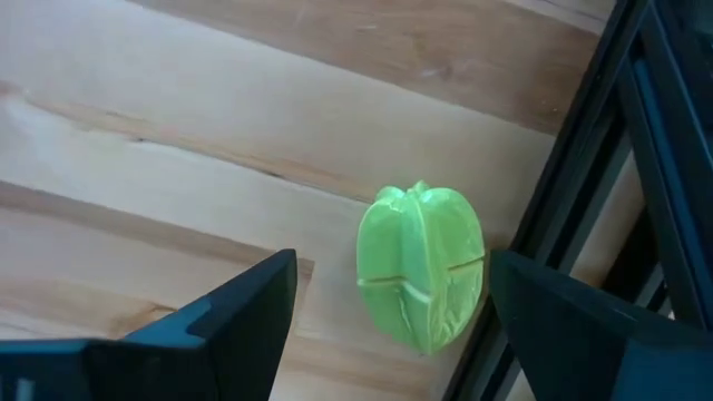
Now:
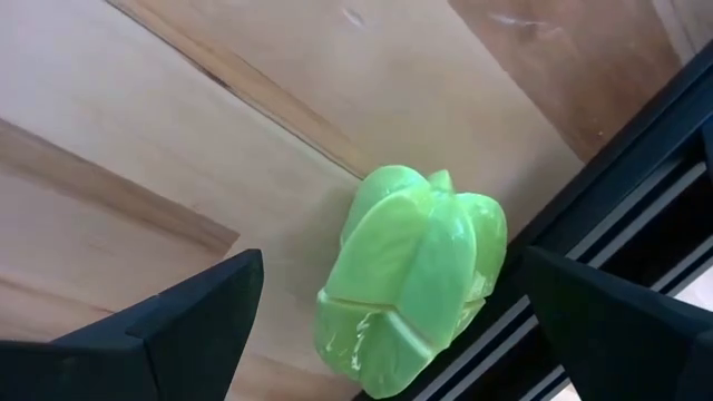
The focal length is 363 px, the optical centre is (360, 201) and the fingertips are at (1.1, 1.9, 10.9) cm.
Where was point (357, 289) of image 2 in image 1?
[375, 270]
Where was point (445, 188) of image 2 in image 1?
[418, 191]
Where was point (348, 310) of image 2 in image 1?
[380, 285]
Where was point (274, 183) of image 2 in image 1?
[324, 223]
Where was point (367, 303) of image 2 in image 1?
[386, 279]
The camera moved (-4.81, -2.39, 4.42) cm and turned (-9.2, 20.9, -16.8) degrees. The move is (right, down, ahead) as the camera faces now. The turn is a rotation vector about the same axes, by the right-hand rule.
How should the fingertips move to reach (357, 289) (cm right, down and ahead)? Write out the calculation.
Match in image 1: (375, 270)
Lens distortion: small
With the camera's turn undone = (375, 270) rotated by (9.2, -20.9, 16.8) degrees = (228, 195)
Disparity in x = 228 - 357 = -129 px
Pixels from centre = 228 - 360 = -132 px
Depth = (focal length * move right - pixels from centre * move ahead) / disparity = (363 * (-4.81) - (-132) * 4.42) / (-129) = (-1746.03 - (-583.44)) / (-129) = -1162.59 / (-129) = 9.0 cm
Right of the camera = (x - centre x) * depth / focal length = (357 - 360) * 9.0 / 363 = -0.1 cm
Down from the camera = (y - centre y) * depth / focal length = (289 - 201) * 9.0 / 363 = 2.2 cm
From the fingertips = (right, down, depth) - fingertips = (-0.1, 2.2, 9.0) - (1.1, 1.9, 10.9) = (-1.2, 0.3, -1.9) cm
If I closed now, would that point be between the fingertips? yes
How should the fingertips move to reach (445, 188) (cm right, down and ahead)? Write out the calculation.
Match in image 1: (418, 191)
Lens distortion: small
With the camera's turn undone = (418, 191) rotated by (9.2, -20.9, 16.8) degrees = (295, 130)
Disparity in x = 295 - 445 = -150 px
Pixels from centre = 295 - 360 = -65 px
Depth = (focal length * move right - pixels from centre * move ahead) / disparity = (363 * (-4.81) - (-65) * 4.42) / (-150) = (-1746.03 - (-287.3)) / (-150) = -1458.73 / (-150) = 9.7 cm
Right of the camera = (x - centre x) * depth / focal length = (445 - 360) * 9.7 / 363 = 2.3 cm
Down from the camera = (y - centre y) * depth / focal length = (188 - 201) * 9.7 / 363 = -0.3 cm
From the fingertips = (right, down, depth) - fingertips = (2.3, -0.3, 9.7) - (1.1, 1.9, 10.9) = (1.2, -2.2, -1.2) cm
If I closed now, would that point be between the fingertips? no
